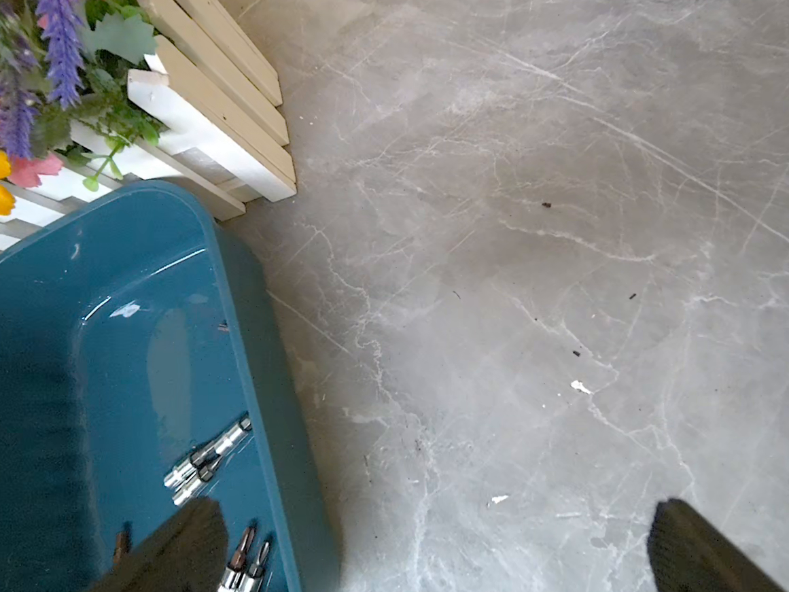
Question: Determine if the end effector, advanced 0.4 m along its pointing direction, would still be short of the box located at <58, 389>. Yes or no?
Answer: No.

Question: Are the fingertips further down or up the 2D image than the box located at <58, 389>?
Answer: Down.

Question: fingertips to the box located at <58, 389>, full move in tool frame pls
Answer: Left: 0.235 m; down: 0.108 m; forward: 0.159 m.

